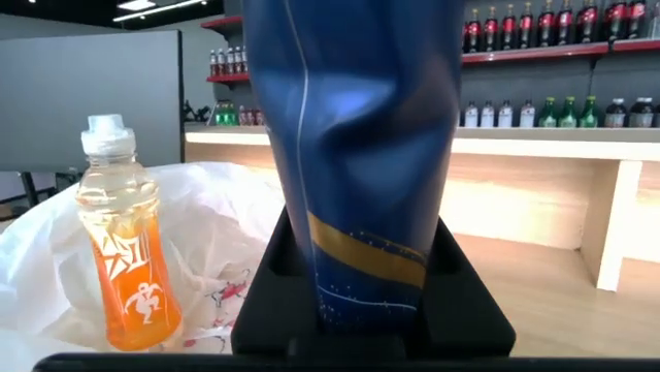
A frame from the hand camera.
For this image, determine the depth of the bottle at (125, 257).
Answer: 0.294 meters
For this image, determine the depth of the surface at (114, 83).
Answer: 0.652 meters
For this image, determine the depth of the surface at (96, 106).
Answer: 0.673 meters
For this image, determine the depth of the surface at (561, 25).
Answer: 1.436 meters
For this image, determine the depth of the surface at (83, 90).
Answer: 0.667 meters
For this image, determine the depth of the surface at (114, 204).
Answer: 0.283 meters
